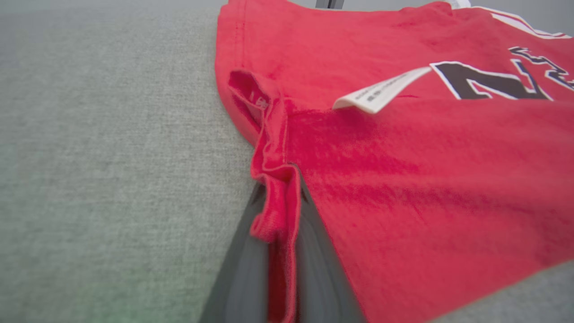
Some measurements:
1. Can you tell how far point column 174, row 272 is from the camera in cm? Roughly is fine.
About 7 cm
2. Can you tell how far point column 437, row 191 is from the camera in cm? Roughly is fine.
About 9 cm
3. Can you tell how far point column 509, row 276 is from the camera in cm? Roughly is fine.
About 8 cm
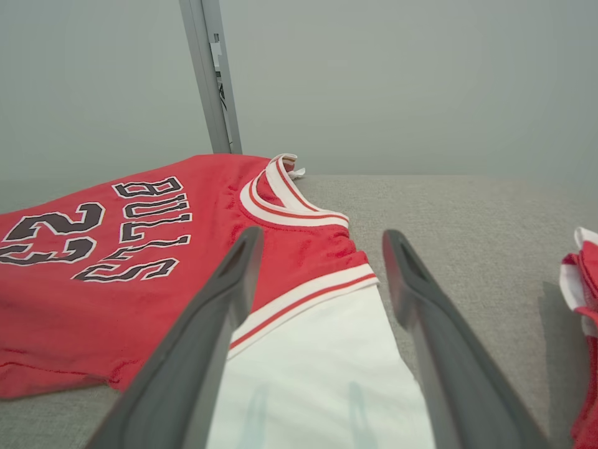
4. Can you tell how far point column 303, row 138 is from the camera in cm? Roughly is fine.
About 64 cm
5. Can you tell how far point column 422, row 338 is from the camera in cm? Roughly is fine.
About 7 cm
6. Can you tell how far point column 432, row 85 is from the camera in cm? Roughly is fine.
About 55 cm
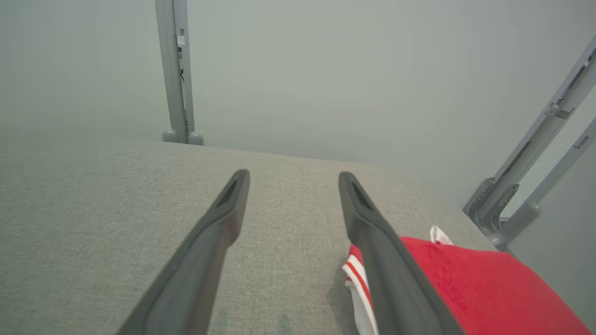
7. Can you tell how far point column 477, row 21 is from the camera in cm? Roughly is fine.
About 51 cm
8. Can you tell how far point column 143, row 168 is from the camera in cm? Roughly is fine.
About 29 cm
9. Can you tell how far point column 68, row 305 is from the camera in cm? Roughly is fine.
About 15 cm
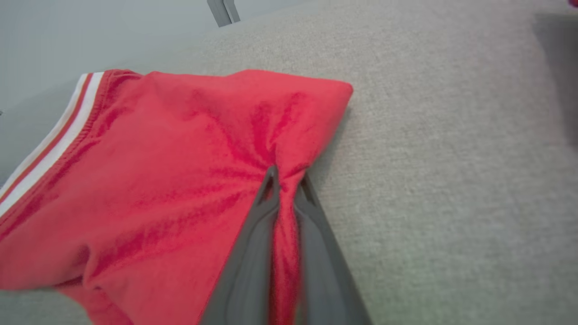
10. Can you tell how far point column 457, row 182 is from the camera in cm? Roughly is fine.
About 10 cm
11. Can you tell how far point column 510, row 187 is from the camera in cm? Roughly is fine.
About 9 cm
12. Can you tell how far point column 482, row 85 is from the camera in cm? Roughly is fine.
About 13 cm
